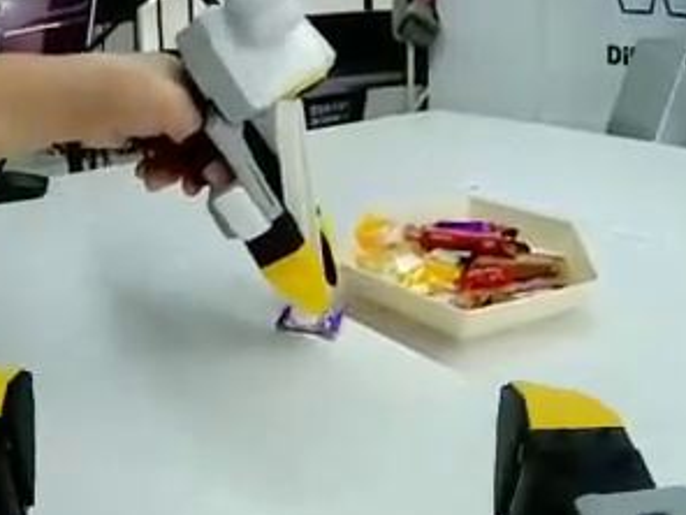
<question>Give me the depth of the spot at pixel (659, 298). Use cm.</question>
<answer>34.1 centimeters</answer>
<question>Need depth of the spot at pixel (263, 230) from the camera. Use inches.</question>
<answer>10.4 inches</answer>
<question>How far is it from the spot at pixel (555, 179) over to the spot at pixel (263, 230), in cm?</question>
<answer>53.8 centimeters</answer>
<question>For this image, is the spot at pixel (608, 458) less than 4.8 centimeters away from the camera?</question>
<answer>No</answer>
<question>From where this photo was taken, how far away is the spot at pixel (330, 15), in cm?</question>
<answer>334.1 centimeters</answer>
